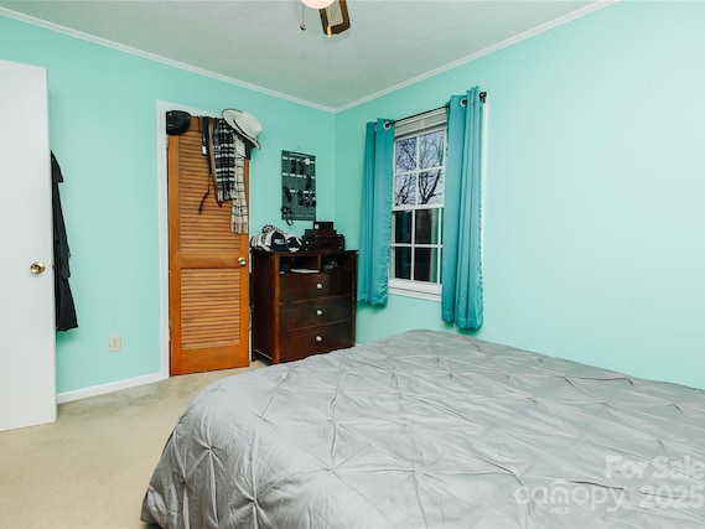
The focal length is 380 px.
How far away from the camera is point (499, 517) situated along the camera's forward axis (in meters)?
0.72

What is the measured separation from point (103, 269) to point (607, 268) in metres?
3.22

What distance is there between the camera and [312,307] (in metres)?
3.28

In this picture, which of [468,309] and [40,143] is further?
[468,309]

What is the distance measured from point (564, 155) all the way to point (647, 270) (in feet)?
2.61

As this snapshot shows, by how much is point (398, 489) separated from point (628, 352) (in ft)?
6.37

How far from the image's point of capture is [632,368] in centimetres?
211

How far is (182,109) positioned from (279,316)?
1.80 m

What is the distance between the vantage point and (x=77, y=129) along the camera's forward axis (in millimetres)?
2451

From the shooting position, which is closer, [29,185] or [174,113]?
[29,185]

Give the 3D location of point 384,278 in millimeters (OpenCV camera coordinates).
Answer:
(282, 122, 3384)

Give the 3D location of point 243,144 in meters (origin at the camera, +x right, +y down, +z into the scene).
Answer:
(-0.91, -1.00, 3.09)

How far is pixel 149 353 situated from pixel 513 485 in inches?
110

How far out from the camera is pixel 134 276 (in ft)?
8.99

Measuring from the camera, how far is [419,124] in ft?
10.2

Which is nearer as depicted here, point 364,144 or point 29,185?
point 29,185

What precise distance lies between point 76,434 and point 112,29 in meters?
2.50

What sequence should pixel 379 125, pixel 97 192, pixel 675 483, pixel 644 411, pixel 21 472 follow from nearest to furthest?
pixel 675 483, pixel 644 411, pixel 21 472, pixel 97 192, pixel 379 125

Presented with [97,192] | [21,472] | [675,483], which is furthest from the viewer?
[97,192]

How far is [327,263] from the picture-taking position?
11.8ft

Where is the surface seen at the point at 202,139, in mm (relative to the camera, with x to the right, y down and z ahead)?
(-1181, -983, 2913)

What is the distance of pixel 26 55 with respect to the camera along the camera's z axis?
2265 millimetres

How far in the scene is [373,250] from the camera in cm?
335
